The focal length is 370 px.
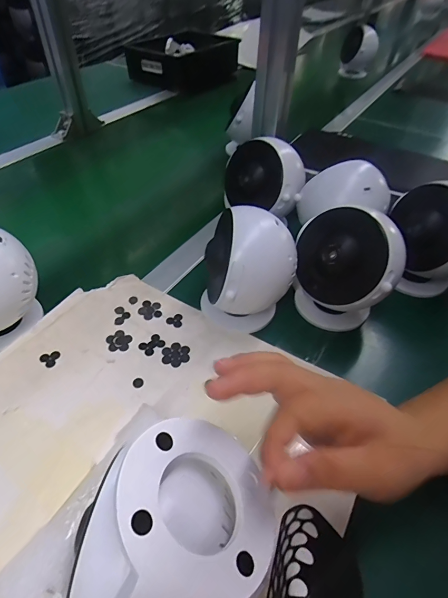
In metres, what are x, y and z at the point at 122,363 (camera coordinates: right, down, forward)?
(-0.103, 0.065, 0.371)

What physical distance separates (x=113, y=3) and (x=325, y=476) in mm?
1647

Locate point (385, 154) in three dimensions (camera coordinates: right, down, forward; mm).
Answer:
(278, -249, 633)

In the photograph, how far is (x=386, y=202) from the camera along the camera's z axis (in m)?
0.430

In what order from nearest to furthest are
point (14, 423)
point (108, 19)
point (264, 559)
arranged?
point (264, 559) < point (14, 423) < point (108, 19)

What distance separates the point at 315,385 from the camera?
20.7 cm

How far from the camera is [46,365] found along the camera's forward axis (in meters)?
0.365

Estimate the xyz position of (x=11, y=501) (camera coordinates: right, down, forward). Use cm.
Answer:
(-16.5, 15.7, 28.5)

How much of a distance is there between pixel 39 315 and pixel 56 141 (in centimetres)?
49.9

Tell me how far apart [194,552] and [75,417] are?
21.0 centimetres

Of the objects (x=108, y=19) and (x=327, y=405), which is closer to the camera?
(x=327, y=405)

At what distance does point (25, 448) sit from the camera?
314 millimetres

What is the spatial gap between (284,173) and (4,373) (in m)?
0.381

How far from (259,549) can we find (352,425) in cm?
7.6

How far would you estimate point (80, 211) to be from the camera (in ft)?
4.200

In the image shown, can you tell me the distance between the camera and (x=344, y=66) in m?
1.193

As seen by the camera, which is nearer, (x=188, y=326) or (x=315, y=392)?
(x=315, y=392)

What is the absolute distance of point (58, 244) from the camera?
4.330ft

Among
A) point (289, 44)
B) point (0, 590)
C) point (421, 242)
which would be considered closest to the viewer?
point (0, 590)

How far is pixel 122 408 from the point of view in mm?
339

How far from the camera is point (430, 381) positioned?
0.505 metres

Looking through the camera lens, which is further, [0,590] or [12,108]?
[12,108]

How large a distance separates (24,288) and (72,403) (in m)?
0.119
